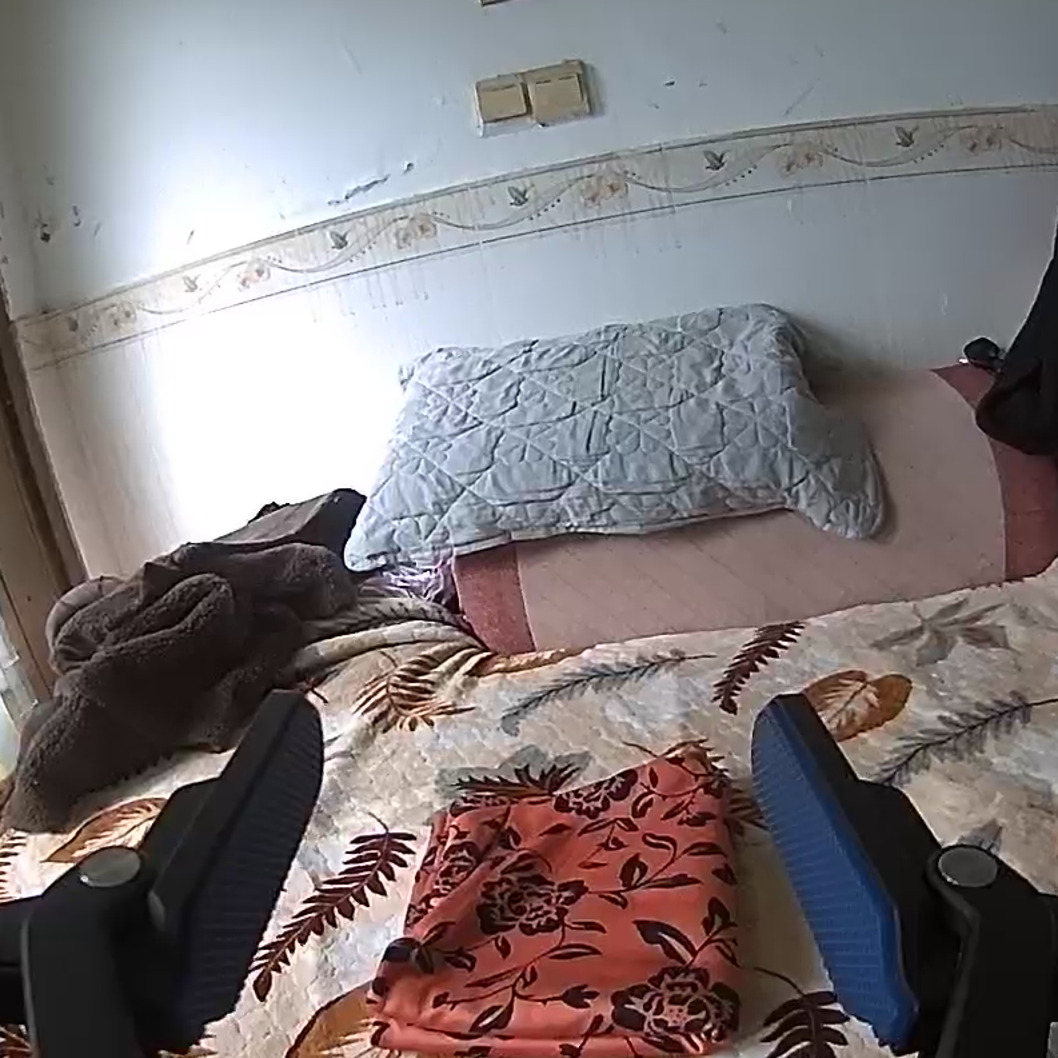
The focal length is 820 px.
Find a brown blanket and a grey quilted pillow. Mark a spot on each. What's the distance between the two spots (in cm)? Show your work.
Brown blanket: at (170, 654), depth ≈ 88.7 cm
Grey quilted pillow: at (682, 419), depth ≈ 95.3 cm
Offset in the image plane ≈ 66.3 cm
Depth offset = 95.3 - 88.7 = 6.6 cm
Straight-line distance = √(offset in the image plane² + depth offset²) = √(66.3² + 6.6²) = 66.6 cm
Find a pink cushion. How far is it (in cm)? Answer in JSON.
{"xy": [970, 510], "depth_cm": 92.0}
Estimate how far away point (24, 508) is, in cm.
134.5
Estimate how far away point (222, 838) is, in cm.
8.9
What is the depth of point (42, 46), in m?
1.22
